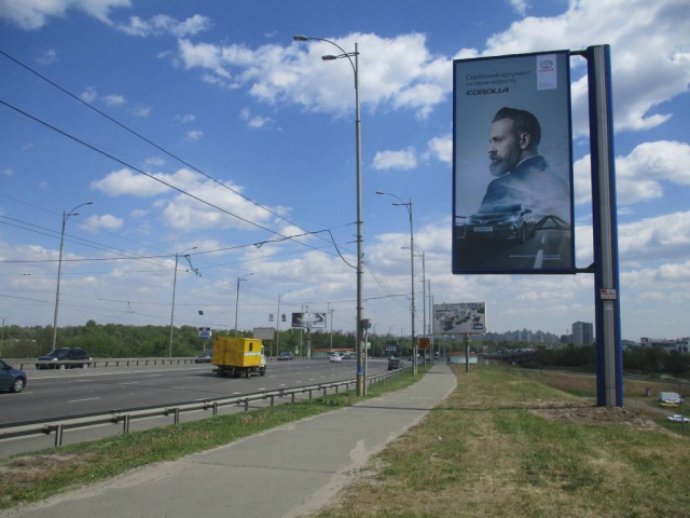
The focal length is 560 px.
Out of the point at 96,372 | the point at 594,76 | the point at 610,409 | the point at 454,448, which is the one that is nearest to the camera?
the point at 454,448

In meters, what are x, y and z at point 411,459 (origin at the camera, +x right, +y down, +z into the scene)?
(1.11, 3.35, 9.39)

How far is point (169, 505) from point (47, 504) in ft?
4.50

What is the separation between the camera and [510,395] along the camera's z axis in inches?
934

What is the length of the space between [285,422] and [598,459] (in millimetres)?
7578

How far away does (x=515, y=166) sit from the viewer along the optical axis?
65.0ft

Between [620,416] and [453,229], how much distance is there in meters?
8.21

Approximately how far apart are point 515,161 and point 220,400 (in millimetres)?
12803

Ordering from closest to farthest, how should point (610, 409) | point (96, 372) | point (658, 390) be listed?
point (610, 409), point (96, 372), point (658, 390)

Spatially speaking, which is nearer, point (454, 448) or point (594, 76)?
point (454, 448)

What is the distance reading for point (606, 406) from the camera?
1755 centimetres

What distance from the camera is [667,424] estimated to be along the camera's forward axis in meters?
30.5

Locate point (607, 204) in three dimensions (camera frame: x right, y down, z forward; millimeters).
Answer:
(8778, -1820, 18734)

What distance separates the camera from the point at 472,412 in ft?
56.0

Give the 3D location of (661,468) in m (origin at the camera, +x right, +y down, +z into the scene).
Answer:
(4.69, 3.11, 8.30)

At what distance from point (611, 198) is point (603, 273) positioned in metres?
2.58

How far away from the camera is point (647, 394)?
208 ft

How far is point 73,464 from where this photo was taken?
27.8ft

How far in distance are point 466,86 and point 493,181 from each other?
3.72 metres

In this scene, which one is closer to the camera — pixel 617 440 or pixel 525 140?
pixel 617 440

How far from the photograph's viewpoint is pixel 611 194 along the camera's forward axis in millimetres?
18797

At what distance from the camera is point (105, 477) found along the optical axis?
25.1 feet

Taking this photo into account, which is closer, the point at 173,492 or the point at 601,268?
the point at 173,492
